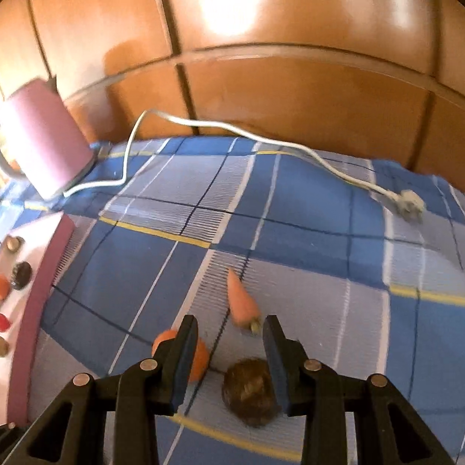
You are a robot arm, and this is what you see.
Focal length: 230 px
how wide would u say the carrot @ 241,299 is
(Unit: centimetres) About 2.0 centimetres
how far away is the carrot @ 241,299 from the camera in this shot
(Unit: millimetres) About 174 millimetres
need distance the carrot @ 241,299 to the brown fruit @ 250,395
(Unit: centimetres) About 7.3 centimetres
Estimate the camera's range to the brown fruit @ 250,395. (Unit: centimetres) About 12.3 centimetres
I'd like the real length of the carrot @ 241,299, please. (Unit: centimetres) About 4.7 centimetres
